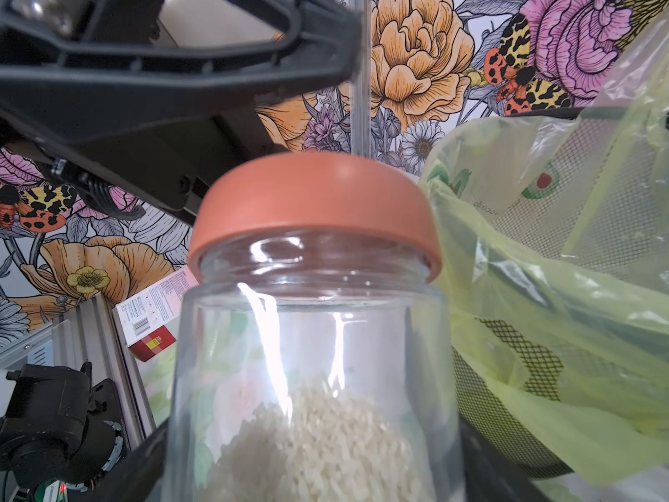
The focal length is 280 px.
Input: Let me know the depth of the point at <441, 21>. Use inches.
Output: 21.1 inches.
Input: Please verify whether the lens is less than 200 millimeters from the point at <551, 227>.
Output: Nope.
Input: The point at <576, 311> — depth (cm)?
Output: 12.2 centimeters.
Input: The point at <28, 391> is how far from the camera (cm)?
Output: 24.1 centimeters.
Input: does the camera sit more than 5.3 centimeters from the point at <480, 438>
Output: Yep.
